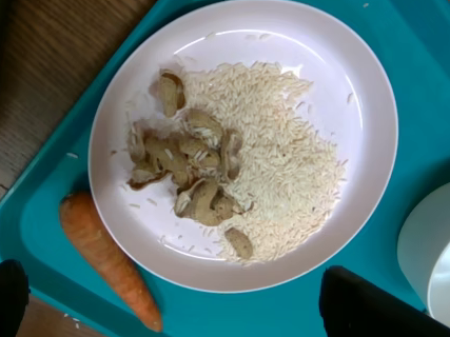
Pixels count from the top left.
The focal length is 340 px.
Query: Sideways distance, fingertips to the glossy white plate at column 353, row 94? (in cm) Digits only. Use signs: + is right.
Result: +11.0
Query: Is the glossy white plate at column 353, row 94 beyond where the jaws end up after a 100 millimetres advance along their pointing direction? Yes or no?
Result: yes
